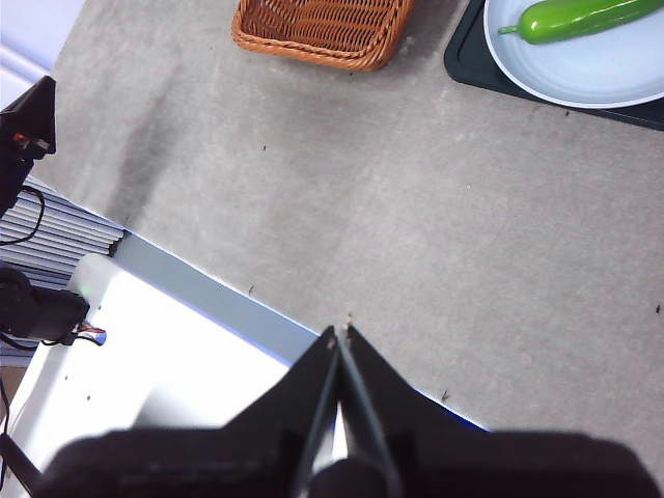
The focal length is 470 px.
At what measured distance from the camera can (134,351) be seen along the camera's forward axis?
538 millimetres

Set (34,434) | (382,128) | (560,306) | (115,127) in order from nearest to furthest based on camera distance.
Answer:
(560,306)
(382,128)
(34,434)
(115,127)

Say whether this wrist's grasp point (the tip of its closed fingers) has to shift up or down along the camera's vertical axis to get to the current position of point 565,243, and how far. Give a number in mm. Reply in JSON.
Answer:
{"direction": "up", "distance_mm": 33}

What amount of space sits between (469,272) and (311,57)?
241 millimetres

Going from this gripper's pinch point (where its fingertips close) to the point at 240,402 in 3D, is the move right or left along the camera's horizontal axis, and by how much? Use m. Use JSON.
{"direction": "left", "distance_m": 0.099}

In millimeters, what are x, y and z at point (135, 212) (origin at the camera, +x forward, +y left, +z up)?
(589, 257, 44)

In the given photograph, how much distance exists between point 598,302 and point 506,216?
0.304 ft

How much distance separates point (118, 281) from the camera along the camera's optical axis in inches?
22.85

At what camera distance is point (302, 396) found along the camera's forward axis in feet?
0.293

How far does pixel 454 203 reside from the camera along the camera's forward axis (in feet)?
1.325

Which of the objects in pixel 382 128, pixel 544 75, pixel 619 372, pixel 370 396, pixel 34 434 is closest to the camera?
pixel 370 396

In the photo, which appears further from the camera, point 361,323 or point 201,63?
point 201,63

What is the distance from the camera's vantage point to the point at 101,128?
66.4 centimetres

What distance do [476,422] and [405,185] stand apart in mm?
209

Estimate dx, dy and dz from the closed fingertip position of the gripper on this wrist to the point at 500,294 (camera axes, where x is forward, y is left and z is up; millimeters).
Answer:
(247, -125, -7)

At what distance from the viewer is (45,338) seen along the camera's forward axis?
54.3 cm

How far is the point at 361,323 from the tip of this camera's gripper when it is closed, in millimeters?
297

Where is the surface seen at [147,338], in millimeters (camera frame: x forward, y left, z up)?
(534, 219, -104)

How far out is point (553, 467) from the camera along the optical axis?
0.175ft

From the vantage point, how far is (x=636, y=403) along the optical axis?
1.034ft

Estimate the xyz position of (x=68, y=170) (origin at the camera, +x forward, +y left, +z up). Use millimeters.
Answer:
(676, 390, 111)

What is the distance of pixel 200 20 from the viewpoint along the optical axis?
617 millimetres

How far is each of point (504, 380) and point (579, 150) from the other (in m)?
0.188

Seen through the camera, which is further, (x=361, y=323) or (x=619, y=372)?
(x=361, y=323)

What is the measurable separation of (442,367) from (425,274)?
78 millimetres

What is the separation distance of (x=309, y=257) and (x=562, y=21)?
291 millimetres

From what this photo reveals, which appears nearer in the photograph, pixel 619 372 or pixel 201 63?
pixel 619 372
